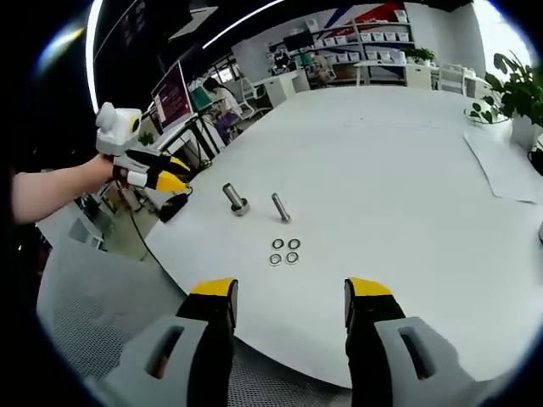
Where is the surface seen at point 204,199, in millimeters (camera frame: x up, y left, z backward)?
(7, 212, -445)

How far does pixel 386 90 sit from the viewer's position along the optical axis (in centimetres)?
66.0

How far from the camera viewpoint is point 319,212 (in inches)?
11.27

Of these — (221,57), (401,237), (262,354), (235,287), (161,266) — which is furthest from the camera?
(221,57)

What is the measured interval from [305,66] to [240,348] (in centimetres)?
432.9

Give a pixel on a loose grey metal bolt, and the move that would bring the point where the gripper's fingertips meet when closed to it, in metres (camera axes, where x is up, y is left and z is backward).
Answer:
[281,208], offset (0.046, 0.015, -0.149)

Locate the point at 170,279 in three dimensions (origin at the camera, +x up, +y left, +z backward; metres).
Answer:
(-0.156, 0.228, -0.285)

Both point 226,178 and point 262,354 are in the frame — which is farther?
point 226,178

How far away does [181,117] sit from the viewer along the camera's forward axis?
58.9 centimetres

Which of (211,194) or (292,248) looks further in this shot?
(211,194)

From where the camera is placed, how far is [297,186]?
350mm

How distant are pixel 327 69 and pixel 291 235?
14.833 feet

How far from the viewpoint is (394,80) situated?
2.893m

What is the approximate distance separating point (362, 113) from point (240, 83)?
3.389 m

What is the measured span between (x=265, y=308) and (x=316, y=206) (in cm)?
17.9

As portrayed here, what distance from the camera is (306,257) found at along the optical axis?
237 millimetres

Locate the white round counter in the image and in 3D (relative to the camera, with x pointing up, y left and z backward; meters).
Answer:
[407,170], at (0.062, -0.238, -0.279)

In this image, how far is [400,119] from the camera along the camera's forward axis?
0.417 metres

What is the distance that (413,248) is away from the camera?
0.185 meters
